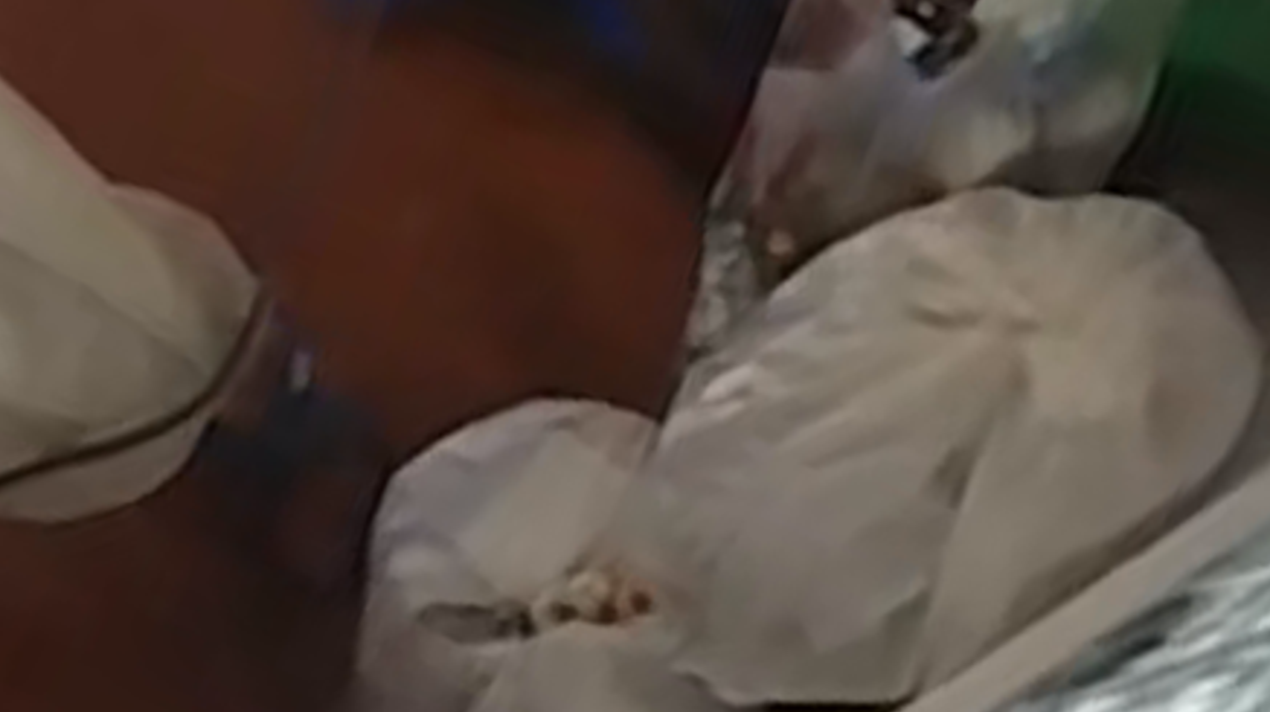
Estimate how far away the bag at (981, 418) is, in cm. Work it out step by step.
Edge pixels: (669, 629), (1201, 240)
Real span ~ 31.1 cm
Span in pixels = sqrt((1201 - 669)**2 + (629 - 240)**2) = 659 px
Focal length ~ 2220 px
Distance from the camera = focal length * real span / span in pixels = 2220 * 31.1 / 659 = 104.8 cm
